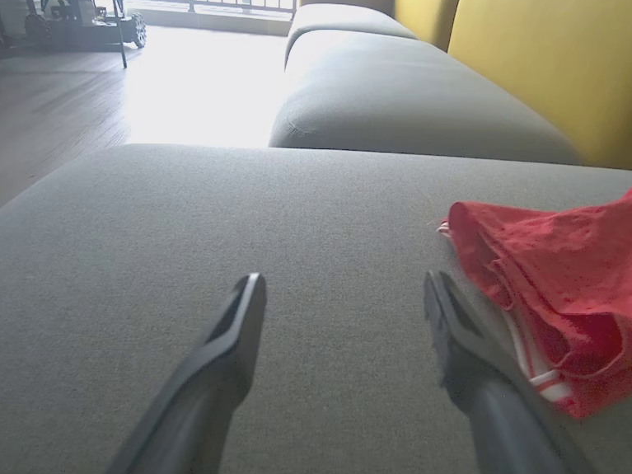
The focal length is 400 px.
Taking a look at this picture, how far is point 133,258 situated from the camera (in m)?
0.30

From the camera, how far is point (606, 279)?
0.802ft

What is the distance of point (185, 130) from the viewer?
62.68 inches

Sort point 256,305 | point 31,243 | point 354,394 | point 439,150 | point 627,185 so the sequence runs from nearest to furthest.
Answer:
point 256,305 → point 354,394 → point 31,243 → point 627,185 → point 439,150

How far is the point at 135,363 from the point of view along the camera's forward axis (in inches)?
8.86

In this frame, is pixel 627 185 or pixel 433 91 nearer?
pixel 627 185

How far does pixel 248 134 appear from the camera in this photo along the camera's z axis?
1607 millimetres

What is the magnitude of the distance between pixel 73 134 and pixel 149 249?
1433 mm

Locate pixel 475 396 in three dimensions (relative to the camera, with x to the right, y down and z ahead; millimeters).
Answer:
(31, 31, 74)

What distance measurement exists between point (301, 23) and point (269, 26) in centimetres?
186.1

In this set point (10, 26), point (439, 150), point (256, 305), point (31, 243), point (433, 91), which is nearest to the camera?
point (256, 305)

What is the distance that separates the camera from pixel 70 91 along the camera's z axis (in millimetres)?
1868

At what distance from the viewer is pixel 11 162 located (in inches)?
50.22

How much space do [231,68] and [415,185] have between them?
7.743 feet

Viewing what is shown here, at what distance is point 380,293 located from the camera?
0.27m

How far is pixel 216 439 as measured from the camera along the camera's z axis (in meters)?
0.07

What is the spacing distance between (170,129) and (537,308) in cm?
157.6

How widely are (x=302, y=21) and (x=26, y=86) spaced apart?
4.238 feet

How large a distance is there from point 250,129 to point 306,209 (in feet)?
4.53

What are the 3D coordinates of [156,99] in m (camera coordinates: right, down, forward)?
(-0.714, -0.618, 1.862)

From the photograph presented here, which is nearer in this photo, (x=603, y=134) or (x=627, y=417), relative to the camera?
(x=627, y=417)

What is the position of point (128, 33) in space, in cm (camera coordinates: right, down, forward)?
(-119.8, -130.4, 265.6)
